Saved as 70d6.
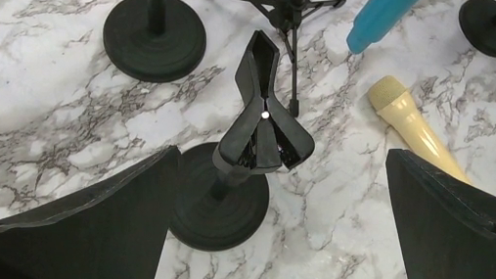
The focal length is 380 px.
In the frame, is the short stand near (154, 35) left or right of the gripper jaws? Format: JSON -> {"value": "left"}
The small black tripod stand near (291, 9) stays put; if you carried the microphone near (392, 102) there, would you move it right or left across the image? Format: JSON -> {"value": "left"}
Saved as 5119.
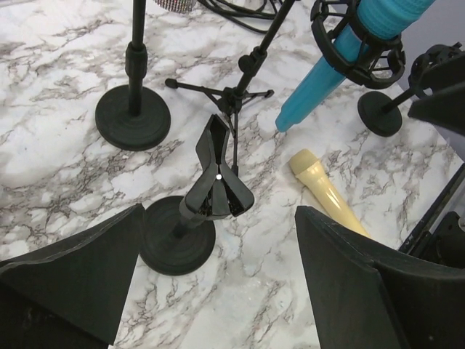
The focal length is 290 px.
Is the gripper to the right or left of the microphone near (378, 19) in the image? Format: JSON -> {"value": "left"}
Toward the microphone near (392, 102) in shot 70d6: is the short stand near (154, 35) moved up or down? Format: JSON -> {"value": "down"}
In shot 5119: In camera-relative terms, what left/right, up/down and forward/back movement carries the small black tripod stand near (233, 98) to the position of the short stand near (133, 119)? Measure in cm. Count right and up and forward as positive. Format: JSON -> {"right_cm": -14.9, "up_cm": -3.4, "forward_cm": -1.2}
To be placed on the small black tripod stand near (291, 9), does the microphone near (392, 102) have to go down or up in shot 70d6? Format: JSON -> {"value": "up"}
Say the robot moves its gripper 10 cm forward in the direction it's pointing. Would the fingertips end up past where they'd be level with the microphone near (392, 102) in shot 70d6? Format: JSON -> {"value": false}
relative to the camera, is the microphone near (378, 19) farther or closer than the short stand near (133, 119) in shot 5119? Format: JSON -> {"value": "closer"}
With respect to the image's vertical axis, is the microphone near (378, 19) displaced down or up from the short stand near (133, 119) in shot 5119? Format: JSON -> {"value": "up"}
